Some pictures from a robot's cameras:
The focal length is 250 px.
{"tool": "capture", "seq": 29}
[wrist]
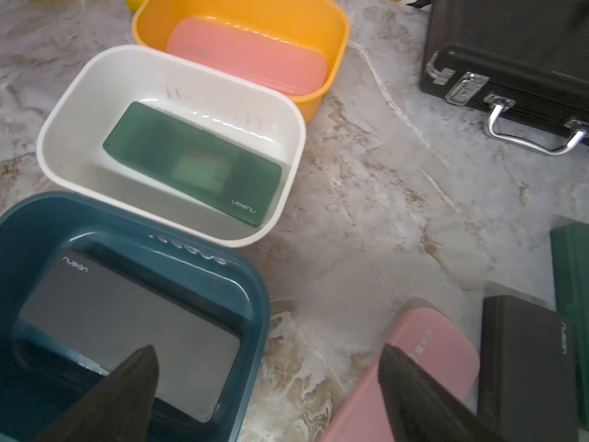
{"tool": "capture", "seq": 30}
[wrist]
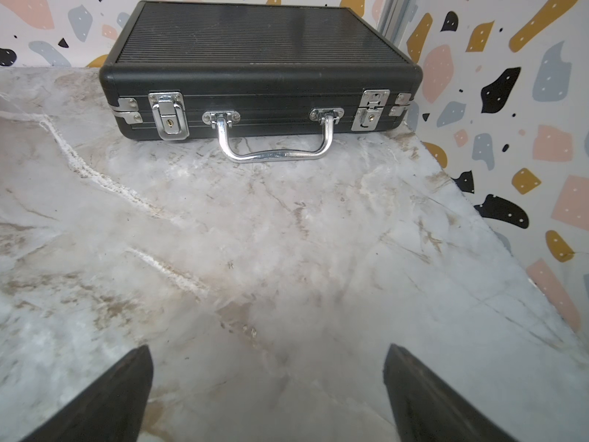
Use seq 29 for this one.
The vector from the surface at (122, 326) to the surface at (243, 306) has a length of 11.0cm.
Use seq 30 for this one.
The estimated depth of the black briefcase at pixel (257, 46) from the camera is 24.3cm.
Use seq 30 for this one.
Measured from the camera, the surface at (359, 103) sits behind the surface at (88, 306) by 11.2cm.
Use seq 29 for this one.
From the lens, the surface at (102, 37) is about 33.2cm away.
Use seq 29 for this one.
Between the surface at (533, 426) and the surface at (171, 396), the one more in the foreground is the surface at (171, 396).
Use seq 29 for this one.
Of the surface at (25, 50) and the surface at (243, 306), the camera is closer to the surface at (243, 306).
